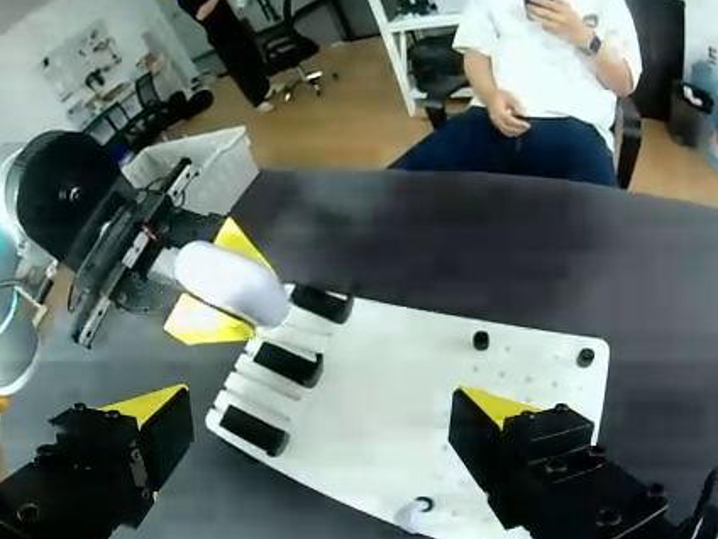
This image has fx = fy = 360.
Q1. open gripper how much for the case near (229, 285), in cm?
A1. 2.5 cm

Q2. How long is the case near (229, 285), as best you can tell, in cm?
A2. 5.6 cm

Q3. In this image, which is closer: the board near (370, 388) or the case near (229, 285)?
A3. the case

